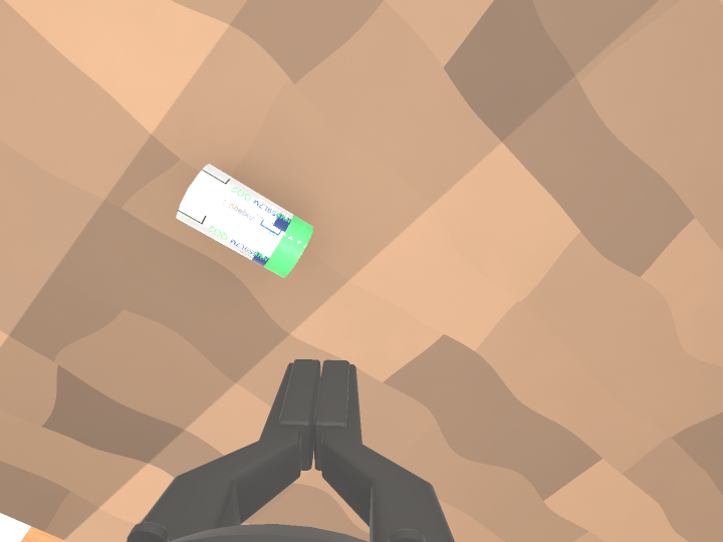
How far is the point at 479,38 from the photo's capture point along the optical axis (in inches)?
6.70

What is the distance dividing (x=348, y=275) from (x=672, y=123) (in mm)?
156

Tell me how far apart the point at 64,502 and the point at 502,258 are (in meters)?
0.293

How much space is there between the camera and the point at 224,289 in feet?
0.687

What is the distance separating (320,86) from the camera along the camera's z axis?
0.573 ft

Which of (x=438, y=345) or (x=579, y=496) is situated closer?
(x=438, y=345)

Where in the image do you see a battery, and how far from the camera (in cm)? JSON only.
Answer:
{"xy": [244, 221], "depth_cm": 17.0}

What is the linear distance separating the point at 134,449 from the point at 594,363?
0.263 metres

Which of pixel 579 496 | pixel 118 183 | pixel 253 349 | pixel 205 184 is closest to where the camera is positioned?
pixel 205 184

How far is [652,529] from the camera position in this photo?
0.972ft

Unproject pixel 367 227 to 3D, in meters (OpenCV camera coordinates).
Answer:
(0.003, -0.020, 0.200)

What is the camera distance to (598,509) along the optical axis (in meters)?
0.285

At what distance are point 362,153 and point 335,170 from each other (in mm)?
13

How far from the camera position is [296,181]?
0.623ft

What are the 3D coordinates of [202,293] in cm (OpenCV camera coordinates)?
(-7.7, 1.1, 21.0)

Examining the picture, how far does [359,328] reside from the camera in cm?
22.2

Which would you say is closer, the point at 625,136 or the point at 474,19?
the point at 474,19

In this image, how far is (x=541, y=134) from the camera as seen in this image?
0.186 meters
